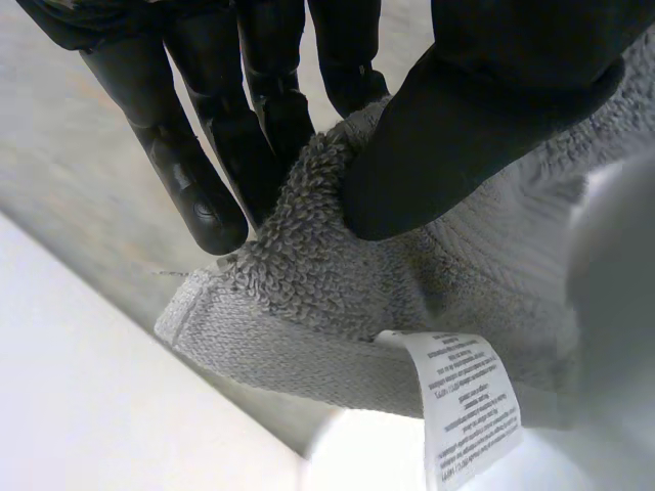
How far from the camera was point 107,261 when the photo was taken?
0.600 metres

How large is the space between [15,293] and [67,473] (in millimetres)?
246

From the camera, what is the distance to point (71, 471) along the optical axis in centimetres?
34.7

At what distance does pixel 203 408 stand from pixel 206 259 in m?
0.210

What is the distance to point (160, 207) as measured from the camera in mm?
596

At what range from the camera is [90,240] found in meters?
0.598

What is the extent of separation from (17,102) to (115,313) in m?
0.342

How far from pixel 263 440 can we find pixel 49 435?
290 mm

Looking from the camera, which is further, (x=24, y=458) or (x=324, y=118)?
(x=324, y=118)

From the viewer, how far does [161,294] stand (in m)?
0.605

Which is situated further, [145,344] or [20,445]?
[145,344]

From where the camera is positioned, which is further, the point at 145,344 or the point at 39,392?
the point at 145,344

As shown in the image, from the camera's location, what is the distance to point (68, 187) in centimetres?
59.2

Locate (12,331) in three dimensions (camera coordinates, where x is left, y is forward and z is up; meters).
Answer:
(0.340, 0.428, -0.090)

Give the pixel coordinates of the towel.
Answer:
[338, 298]

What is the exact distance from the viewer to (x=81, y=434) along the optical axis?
0.383 m

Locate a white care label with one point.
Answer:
(462, 405)

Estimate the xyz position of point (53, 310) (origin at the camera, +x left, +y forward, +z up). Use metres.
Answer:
(0.343, 0.498, -0.077)

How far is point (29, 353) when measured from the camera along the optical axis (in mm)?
421
